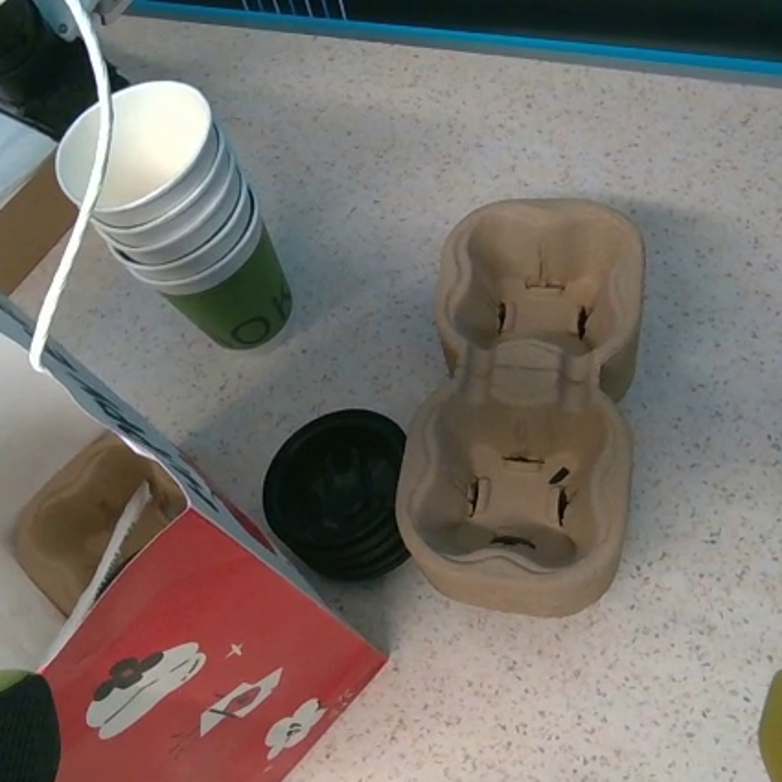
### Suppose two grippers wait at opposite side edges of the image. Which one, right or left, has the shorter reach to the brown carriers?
Right

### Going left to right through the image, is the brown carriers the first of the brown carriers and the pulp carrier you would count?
No

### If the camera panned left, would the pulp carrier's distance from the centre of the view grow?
No

